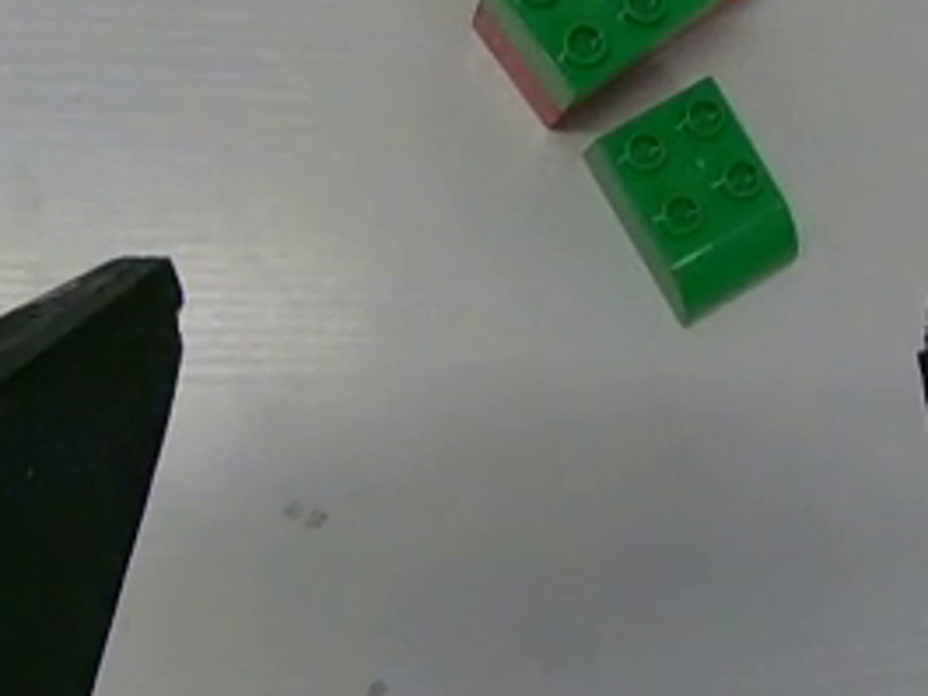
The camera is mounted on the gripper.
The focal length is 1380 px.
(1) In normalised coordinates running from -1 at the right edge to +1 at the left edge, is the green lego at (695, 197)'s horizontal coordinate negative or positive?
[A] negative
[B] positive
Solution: A
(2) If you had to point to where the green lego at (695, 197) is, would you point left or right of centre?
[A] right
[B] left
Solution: A
